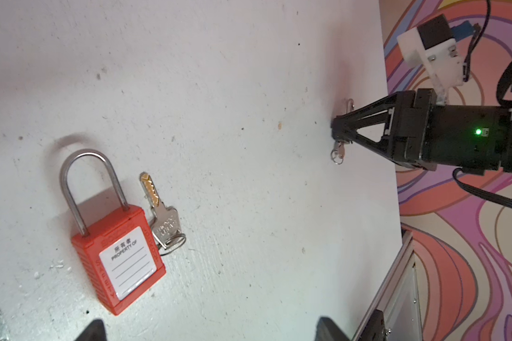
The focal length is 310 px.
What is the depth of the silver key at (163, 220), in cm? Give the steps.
True size ≈ 4.6 cm
Edges: (152, 180), (171, 244)
Apparent size = √((171 - 152)² + (244 - 180)²) = 67 px
Distance from the camera = focal length · true size / apparent size = 310 · 4.6 / 67 = 21.3 cm
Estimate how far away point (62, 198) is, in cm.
17.2
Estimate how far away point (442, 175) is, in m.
0.56
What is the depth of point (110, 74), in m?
0.19
